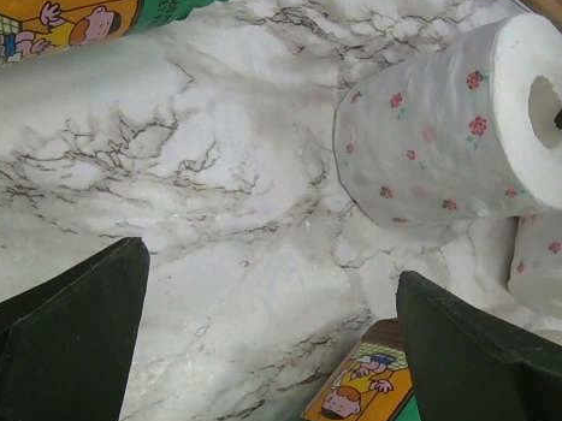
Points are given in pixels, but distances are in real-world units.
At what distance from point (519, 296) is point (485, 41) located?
0.272 meters

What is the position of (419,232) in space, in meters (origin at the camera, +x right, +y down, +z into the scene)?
(0.105, 0.017, 0.357)

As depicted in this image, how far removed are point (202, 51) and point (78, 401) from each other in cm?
21.2

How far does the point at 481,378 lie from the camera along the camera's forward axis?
0.092 m

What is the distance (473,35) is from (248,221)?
0.155 m

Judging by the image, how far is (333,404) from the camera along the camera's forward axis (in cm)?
23.4

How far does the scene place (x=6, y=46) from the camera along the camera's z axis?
0.510 feet

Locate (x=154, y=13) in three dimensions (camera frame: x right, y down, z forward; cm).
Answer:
(-5.0, -7.8, 18.9)

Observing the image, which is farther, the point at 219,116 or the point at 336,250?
the point at 336,250

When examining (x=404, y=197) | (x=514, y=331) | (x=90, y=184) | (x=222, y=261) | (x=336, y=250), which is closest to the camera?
(x=514, y=331)

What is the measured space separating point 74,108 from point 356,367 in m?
0.193

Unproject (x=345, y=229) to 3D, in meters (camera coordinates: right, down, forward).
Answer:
(0.043, 0.013, 0.314)

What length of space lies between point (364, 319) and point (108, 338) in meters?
0.228

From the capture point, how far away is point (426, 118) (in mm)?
250

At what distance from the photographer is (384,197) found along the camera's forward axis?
29.6cm

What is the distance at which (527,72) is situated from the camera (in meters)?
0.241

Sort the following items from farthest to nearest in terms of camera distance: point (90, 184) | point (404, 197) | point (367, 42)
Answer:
point (367, 42)
point (404, 197)
point (90, 184)

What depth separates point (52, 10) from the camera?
0.154 m

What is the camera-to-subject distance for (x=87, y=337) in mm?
101

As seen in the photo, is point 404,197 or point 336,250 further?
point 336,250

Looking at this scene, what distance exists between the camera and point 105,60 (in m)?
0.233

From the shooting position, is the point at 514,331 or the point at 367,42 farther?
the point at 367,42

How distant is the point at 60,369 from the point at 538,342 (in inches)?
3.66
